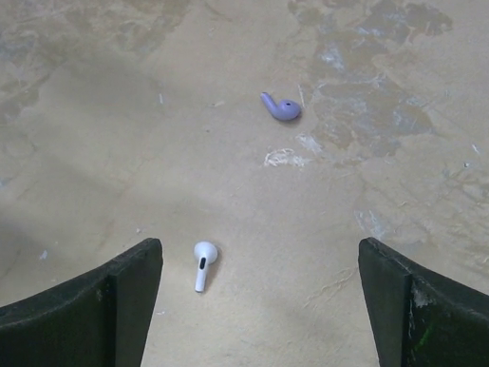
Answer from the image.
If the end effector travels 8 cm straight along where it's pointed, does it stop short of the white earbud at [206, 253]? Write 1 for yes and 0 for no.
0
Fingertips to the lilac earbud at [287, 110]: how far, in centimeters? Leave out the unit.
14
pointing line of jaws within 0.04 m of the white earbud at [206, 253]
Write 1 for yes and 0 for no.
0
